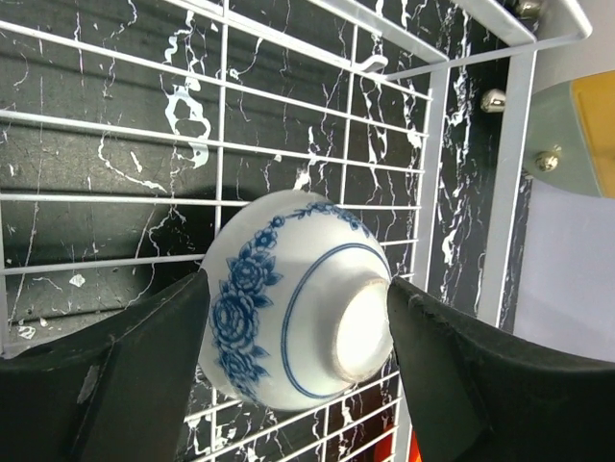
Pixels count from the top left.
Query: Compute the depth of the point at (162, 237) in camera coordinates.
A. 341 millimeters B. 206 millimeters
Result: B
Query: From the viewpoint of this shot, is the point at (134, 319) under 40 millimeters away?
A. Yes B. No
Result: B
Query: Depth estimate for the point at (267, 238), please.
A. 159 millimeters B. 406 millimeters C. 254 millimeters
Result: A
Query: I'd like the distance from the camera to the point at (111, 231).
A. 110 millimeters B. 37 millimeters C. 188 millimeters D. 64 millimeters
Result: C
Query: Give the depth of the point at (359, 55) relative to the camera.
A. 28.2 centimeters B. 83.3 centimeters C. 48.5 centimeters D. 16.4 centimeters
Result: A
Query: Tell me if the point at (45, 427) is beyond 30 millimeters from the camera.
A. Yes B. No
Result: A
